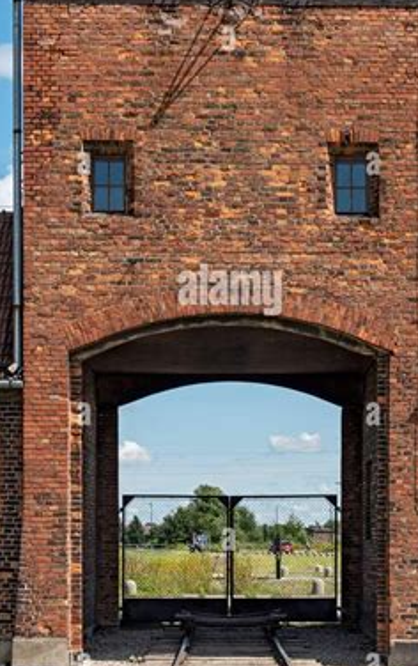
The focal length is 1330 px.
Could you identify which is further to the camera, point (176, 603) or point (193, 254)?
point (176, 603)

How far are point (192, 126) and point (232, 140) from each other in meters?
0.57

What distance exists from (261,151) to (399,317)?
9.34 feet

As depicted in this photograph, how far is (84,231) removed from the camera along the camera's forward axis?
57.0 ft

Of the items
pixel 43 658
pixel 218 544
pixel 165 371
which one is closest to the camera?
pixel 43 658

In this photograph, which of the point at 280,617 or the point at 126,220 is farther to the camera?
the point at 280,617

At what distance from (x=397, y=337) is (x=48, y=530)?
17.0 feet

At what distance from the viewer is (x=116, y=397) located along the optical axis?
2279 centimetres

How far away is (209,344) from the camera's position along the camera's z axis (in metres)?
19.9

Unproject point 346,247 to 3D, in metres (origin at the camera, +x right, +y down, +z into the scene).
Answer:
(1.81, -1.13, 17.44)

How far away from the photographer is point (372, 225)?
17.5 metres

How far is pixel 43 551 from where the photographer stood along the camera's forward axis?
17.0 metres

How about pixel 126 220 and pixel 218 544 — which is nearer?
pixel 126 220

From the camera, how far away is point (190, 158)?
57.1 ft

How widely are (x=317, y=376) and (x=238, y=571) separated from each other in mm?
15831

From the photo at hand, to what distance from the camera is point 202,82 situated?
1745 cm

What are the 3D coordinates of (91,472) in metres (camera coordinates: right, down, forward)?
(-1.81, 2.13, 20.39)

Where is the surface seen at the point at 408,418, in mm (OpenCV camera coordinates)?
(2612, 1126, 17349)

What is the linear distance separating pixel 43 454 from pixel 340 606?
8054 millimetres

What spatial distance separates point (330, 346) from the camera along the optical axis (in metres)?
19.3

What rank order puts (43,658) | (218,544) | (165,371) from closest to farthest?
(43,658)
(165,371)
(218,544)

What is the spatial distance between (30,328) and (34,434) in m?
1.38

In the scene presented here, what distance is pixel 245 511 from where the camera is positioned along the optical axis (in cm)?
5160
